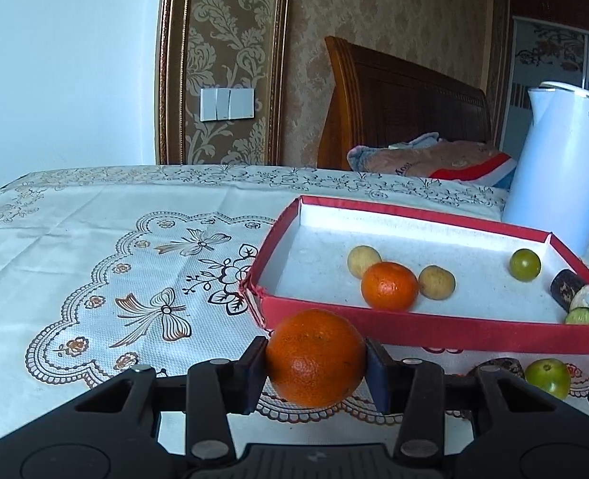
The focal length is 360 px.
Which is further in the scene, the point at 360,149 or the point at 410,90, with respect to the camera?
the point at 410,90

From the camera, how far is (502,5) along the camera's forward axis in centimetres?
220.8

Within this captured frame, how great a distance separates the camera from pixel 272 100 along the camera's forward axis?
1057 millimetres

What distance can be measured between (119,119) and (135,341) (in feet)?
2.55

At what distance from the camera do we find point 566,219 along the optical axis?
1.258 ft

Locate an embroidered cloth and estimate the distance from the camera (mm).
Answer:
(104, 275), 289 mm

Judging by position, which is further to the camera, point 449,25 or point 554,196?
point 449,25

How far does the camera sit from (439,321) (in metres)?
0.21

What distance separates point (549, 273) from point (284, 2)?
1.04 m

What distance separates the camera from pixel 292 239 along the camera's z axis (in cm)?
36.5

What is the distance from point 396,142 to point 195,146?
887 mm

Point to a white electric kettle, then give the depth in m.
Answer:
[566,165], 0.368 m

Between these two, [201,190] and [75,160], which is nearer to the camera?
[201,190]

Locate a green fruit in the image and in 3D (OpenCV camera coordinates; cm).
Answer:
(525, 265), at (23.0, 2.3, 30.2)

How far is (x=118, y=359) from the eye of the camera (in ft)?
0.66

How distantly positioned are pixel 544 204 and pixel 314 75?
1.01 m

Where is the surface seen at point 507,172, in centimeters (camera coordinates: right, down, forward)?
(109.3, -36.0, 158.6)

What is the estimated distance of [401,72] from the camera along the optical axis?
57.12 inches

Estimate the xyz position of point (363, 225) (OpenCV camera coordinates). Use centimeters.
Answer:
(7.6, -1.6, 39.5)

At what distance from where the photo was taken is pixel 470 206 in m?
0.54
